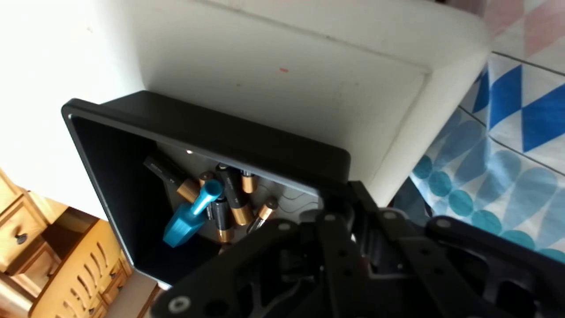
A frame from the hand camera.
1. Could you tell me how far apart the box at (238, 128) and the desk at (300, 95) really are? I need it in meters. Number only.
0.043
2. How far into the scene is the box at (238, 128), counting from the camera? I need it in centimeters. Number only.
19.6
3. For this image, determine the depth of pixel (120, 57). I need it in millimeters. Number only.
208
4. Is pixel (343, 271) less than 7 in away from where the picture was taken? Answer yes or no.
yes
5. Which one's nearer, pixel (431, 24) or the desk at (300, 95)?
pixel (431, 24)
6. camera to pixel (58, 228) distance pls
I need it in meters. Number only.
1.020
